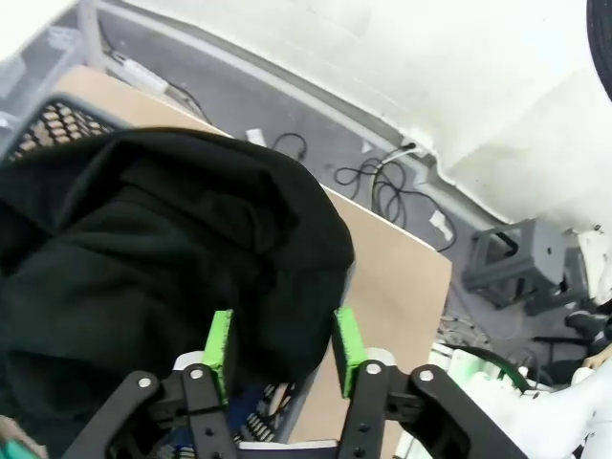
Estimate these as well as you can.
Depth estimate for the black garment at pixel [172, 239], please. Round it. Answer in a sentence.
It's 7 inches away.

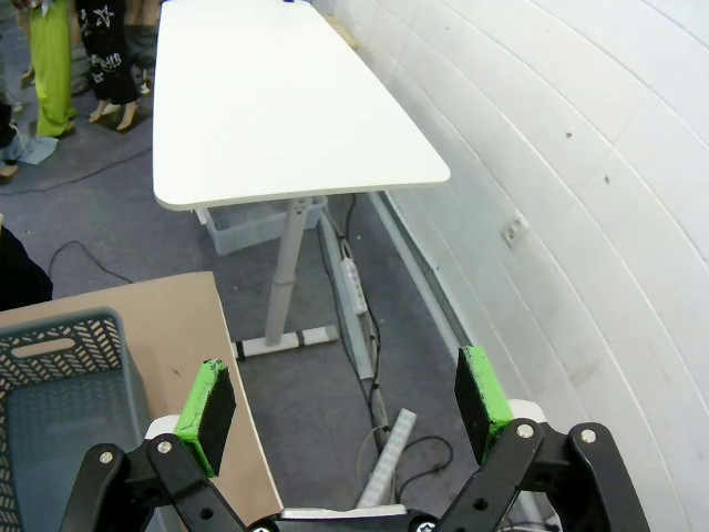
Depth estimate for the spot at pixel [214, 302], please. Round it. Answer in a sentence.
It's 21 inches away.

